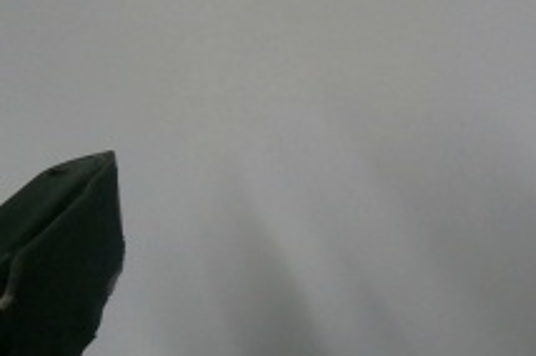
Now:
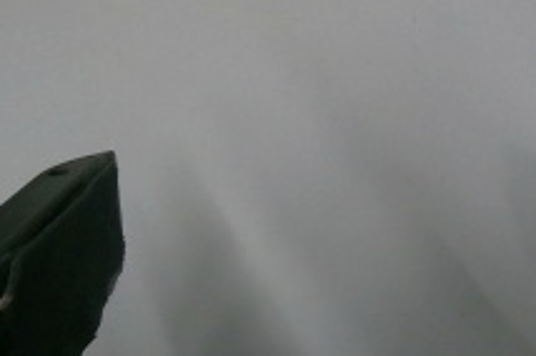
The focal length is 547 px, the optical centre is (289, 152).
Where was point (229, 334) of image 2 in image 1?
out of view
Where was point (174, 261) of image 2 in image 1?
[247, 335]
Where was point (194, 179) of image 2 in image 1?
[266, 262]
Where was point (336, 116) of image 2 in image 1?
[391, 213]
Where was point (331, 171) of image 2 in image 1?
[385, 263]
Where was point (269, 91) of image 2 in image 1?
[332, 186]
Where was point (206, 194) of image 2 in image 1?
[276, 276]
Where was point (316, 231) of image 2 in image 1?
[370, 317]
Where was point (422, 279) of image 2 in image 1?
out of view
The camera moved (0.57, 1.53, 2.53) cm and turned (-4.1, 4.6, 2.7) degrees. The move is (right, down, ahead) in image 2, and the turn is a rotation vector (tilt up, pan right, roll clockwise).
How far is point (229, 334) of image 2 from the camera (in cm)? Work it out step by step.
Same point in image 1: out of view, so can't triangulate
Depth ≈ 12.2 cm
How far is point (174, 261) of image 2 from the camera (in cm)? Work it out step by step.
Same point in image 1: (247, 335)
Lens distortion: small
Corrected for the turn = (247, 335) rotated by (4.1, -4.6, -2.7) degrees = (212, 297)
Shift in x = 212 - 174 = 38 px
Pixels from centre = 212 - 289 = -77 px
Depth = (focal length × move right - pixels from centre × move ahead) / shift = (547 × 0.57 - (-77) × 2.53) / 38 = (311.79 - (-194.81)) / 38 = 506.6 / 38 = 13.3 cm
